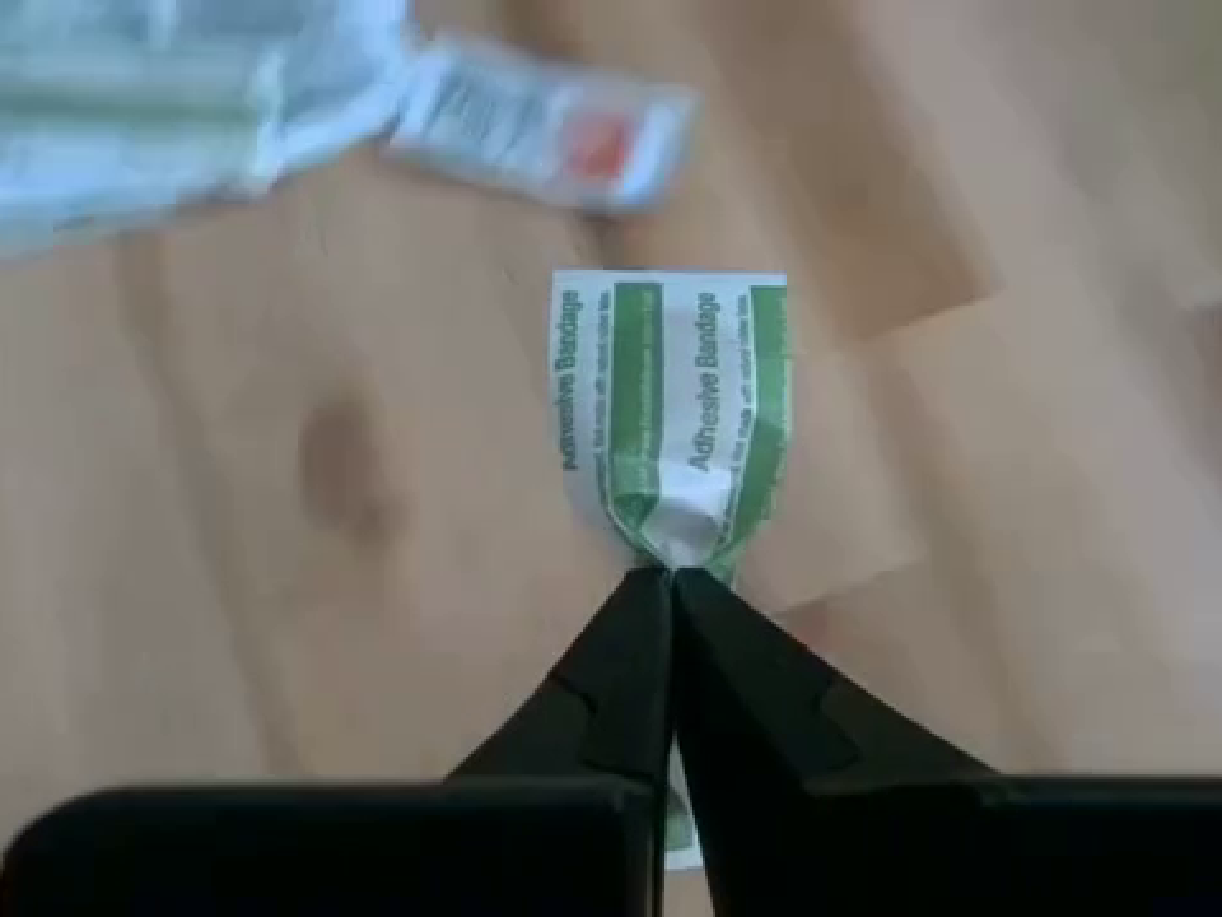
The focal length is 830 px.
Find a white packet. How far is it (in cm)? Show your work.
Location: (558, 131)
Opposite edges: (408, 96), (678, 159)
Size in pixels = √((678 - 408)² + (159 - 96)²) = 277 px
Real size ≈ 6.4 cm
Distance from the camera = focal length × real size / size in pixels = 830 × 6.4 / 277 = 19.2 cm
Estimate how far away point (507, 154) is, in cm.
18.7
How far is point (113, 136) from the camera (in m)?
0.177
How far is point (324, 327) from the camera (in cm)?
17.6
